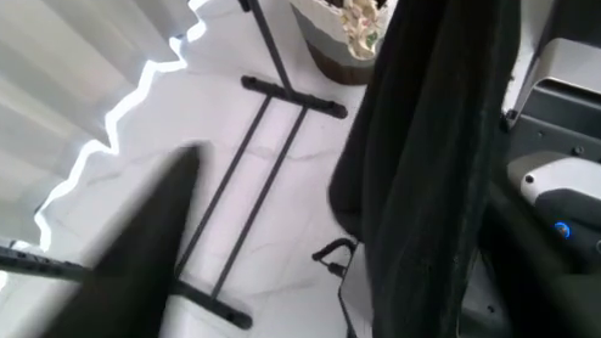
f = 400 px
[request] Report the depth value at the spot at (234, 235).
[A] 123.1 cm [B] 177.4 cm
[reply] [A] 123.1 cm
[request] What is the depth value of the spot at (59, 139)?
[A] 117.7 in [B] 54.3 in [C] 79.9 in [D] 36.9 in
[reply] [B] 54.3 in
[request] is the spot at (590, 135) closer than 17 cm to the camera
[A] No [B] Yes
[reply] [A] No
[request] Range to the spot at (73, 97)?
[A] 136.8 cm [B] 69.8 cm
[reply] [A] 136.8 cm
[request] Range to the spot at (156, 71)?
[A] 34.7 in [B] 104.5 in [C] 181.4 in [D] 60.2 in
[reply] [D] 60.2 in
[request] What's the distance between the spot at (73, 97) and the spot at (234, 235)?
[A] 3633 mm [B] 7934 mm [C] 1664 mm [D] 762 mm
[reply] [D] 762 mm
